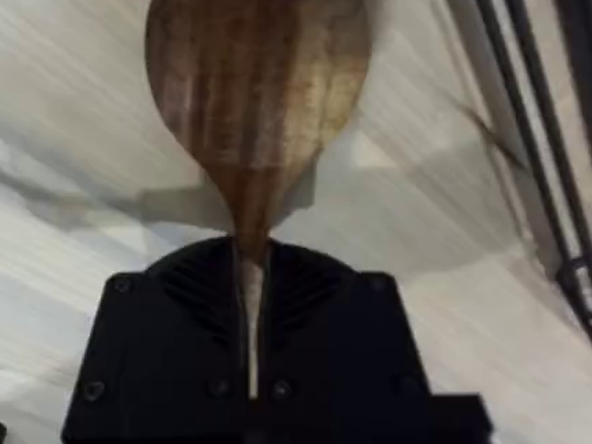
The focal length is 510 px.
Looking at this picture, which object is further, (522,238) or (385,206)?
(522,238)

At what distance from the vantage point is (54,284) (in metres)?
0.210

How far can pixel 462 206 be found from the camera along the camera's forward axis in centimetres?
22.8

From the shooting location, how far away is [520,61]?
0.622 feet

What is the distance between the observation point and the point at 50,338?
0.229 metres

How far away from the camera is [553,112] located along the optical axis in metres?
0.198

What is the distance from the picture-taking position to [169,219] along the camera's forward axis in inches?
7.97

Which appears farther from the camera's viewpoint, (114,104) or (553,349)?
(553,349)

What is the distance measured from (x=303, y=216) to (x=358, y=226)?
0.085 feet

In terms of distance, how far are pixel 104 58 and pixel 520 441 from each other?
0.359 meters

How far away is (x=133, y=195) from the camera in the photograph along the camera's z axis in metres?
0.192

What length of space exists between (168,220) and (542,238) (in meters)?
0.173

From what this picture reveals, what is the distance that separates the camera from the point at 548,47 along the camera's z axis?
19.1 cm

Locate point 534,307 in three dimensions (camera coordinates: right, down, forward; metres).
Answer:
(0.124, 0.045, 0.279)

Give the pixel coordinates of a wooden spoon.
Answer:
(256, 74)

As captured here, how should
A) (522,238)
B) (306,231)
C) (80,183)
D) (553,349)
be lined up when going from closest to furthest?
(80,183) → (306,231) → (522,238) → (553,349)

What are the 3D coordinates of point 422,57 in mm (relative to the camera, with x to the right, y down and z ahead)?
(44, -59, 184)

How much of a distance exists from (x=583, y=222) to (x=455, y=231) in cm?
5.5
